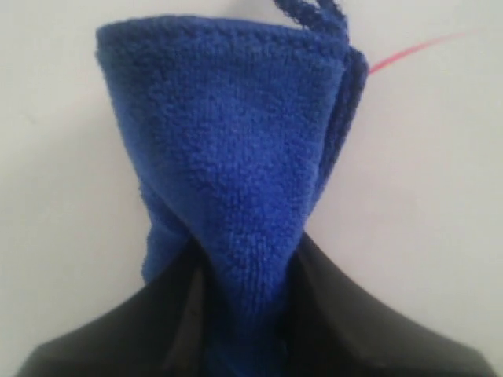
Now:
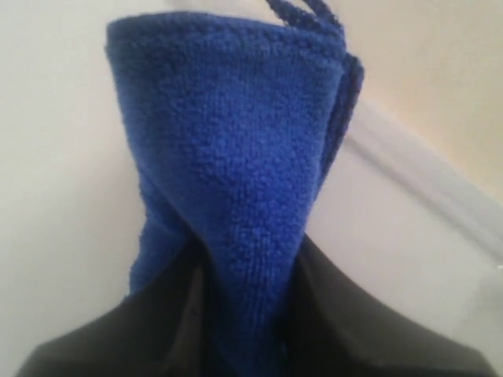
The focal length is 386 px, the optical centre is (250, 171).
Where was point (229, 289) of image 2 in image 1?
moved
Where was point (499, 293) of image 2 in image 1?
out of view
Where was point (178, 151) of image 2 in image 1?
moved
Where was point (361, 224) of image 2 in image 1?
out of view
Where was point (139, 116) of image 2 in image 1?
moved
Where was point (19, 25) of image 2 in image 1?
out of view
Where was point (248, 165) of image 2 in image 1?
moved
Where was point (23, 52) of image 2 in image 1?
out of view
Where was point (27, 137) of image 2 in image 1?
out of view
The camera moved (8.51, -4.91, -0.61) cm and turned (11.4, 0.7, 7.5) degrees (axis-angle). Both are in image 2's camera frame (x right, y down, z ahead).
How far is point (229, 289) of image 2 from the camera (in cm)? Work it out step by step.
In image 1: it moved, so can't triangulate
Estimated depth ≈ 9.5 cm
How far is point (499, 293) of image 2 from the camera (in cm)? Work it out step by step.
In image 1: out of view, so can't triangulate
Estimated depth ≈ 13.3 cm
